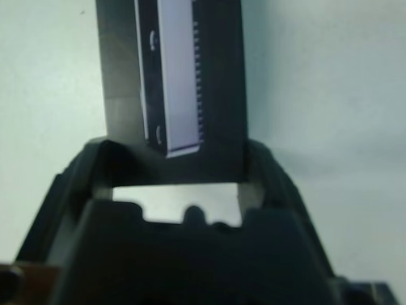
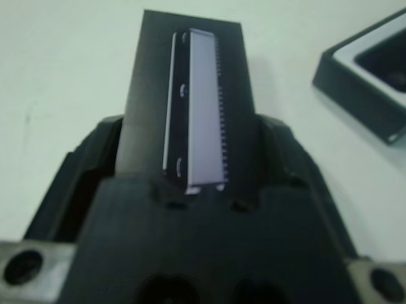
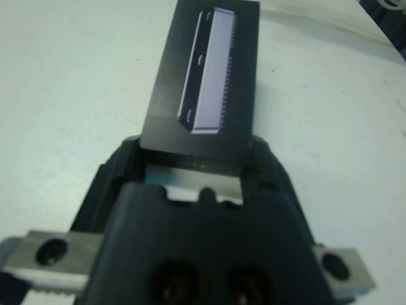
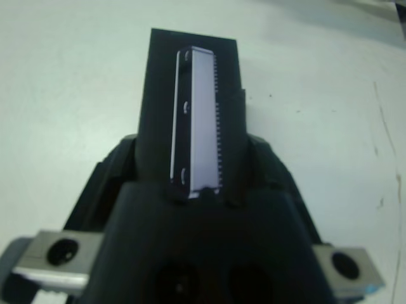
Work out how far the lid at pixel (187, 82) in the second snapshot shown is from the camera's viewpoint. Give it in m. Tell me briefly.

Estimated at 0.103 m.

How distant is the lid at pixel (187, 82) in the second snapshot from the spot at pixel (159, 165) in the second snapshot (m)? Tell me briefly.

0.040 m

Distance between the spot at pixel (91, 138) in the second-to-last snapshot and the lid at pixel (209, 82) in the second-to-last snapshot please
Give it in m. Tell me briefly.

Estimated: 0.086 m.

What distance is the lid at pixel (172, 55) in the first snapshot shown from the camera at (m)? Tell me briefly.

It's roughly 0.097 m from the lens.

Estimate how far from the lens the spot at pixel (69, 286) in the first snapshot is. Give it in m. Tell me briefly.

About 0.040 m from the camera.

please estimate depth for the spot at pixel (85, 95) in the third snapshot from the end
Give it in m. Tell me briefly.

That's 0.153 m.

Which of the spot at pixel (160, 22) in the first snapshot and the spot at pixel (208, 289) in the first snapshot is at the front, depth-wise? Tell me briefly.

Going with the spot at pixel (208, 289) in the first snapshot.

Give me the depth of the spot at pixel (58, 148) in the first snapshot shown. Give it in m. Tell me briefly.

Somewhere near 0.160 m.

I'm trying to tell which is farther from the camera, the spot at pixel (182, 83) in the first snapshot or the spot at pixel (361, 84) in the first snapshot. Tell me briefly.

The spot at pixel (361, 84) in the first snapshot.

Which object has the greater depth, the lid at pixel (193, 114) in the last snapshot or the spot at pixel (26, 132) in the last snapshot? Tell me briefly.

The spot at pixel (26, 132) in the last snapshot sits farther back.

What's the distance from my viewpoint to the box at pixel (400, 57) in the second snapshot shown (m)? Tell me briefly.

Estimated at 0.112 m.

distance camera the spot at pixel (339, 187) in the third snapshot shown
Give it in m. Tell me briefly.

0.121 m or so.

